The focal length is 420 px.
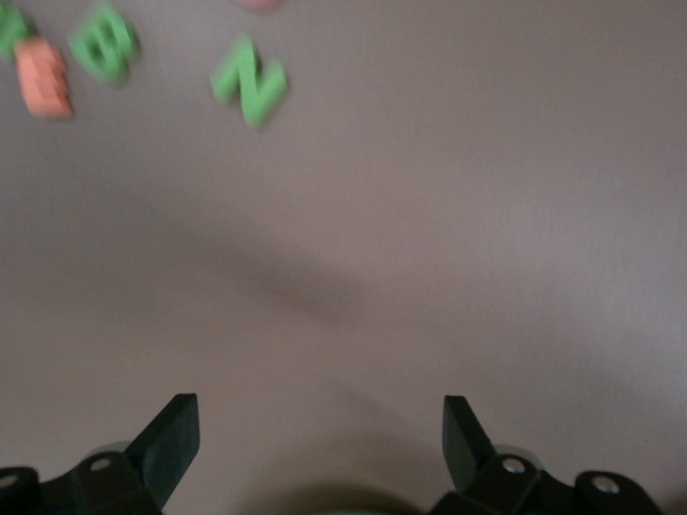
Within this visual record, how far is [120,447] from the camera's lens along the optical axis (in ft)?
0.863

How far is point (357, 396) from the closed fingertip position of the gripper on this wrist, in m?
0.091

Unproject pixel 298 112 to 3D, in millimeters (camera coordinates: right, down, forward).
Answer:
(-26, -81, 224)

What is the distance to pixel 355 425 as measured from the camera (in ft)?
0.837

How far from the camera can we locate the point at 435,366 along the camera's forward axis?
245 millimetres

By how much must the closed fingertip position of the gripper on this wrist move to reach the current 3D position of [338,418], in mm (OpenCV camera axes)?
(5, 34, 91)

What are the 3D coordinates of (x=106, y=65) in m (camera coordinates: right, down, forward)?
(-0.127, -0.104, 0.218)

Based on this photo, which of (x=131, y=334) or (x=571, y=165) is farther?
(x=131, y=334)

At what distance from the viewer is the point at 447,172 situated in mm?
225

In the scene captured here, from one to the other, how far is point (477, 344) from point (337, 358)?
0.082 metres

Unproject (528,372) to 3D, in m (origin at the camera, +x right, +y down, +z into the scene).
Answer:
(0.106, 0.065, 0.243)

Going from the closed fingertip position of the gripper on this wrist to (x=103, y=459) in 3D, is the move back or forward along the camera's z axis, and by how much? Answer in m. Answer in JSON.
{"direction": "back", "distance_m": 0.059}

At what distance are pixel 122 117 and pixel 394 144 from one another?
152 millimetres

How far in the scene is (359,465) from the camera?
260mm

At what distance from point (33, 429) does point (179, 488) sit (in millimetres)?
103

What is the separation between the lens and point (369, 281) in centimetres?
23.8

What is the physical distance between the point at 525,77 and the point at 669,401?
0.203 m

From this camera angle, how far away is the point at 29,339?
0.847ft

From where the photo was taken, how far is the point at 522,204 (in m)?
0.226

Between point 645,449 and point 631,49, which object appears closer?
point 631,49

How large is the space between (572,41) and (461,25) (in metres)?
0.057

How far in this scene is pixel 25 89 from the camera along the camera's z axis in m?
0.223

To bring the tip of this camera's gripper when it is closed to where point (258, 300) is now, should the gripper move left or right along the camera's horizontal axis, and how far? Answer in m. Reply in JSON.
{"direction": "left", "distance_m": 0.042}

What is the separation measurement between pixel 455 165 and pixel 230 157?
12.4cm

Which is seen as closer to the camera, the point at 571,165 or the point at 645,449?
the point at 571,165
